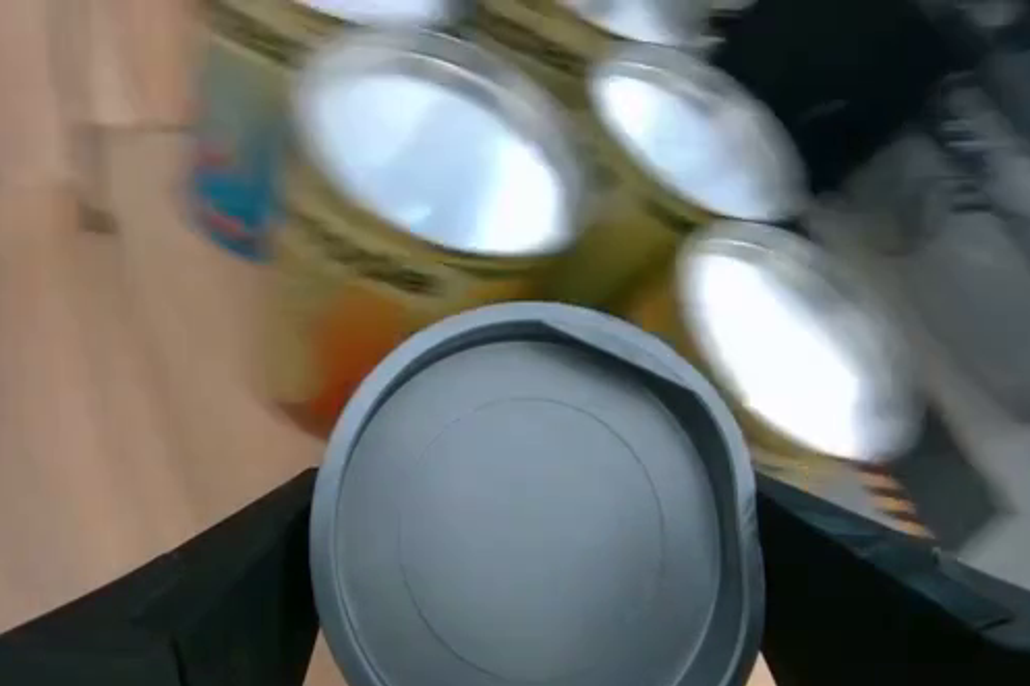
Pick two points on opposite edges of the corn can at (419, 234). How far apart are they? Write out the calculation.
Physical span ≈ 6.7 cm
Edges: (279, 227), (570, 242)
Span in pixels = √((570 - 279)² + (242 - 227)²) = 291 px
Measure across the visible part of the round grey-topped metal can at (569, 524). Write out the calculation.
Physical span ≈ 6.1 cm
Edges: (311, 524), (755, 524)
Span in pixels = 755 - 311 = 444 px
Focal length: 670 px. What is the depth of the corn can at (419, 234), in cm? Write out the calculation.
Distance = focal length · physical span / span in pixels = 670 · 6.7 / 291 = 15.4 cm
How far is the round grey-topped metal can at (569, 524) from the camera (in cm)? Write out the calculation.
Distance = focal length · physical span / span in pixels = 670 · 6.1 / 444 = 9.2 cm
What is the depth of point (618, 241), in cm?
19.3
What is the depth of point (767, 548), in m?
0.09
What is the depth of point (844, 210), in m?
2.23
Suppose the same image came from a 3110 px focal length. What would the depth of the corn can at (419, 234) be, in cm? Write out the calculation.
Distance = focal length · physical span / span in pixels = 3110 · 6.7 / 291 = 71.6 cm
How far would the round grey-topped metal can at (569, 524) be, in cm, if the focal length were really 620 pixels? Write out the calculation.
Distance = focal length · physical span / span in pixels = 620 · 6.1 / 444 = 8.5 cm
